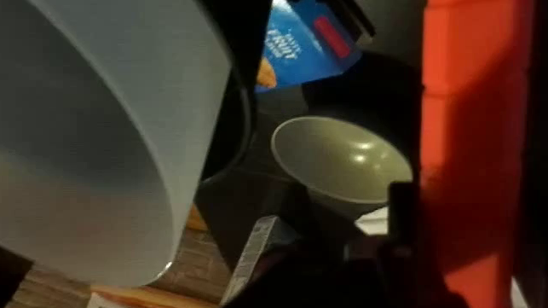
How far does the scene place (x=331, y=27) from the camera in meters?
0.580

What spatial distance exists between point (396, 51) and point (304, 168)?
0.249m

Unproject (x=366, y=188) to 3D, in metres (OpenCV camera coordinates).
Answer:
(0.122, 0.045, 0.814)

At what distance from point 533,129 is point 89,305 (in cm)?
302.8

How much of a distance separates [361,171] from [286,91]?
0.151 m

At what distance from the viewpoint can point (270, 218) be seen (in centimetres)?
104.9

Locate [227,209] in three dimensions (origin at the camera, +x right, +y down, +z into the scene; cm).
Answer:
(-7.7, 9.6, 110.9)

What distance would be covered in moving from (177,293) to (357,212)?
8.015 feet

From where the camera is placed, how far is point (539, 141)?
2.122ft

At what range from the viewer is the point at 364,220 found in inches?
36.96

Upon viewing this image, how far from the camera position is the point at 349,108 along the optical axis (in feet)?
2.341

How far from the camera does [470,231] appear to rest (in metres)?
0.143

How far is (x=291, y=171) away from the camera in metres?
0.807

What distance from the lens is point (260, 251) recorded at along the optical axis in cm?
101.5

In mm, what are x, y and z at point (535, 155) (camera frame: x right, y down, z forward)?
(291, 2, 667)

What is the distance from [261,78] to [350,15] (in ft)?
0.398

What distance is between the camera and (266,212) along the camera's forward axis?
3.477 feet
